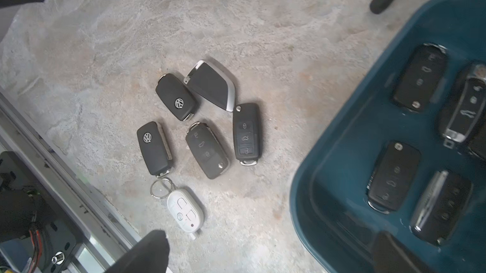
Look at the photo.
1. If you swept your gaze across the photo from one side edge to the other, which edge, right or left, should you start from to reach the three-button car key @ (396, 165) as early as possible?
right
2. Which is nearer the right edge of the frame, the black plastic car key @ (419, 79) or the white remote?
the black plastic car key
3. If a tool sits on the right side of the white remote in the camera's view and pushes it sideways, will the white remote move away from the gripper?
yes
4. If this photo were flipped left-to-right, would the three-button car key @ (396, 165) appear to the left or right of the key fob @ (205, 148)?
left
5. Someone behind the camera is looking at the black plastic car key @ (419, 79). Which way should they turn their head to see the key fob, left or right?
left
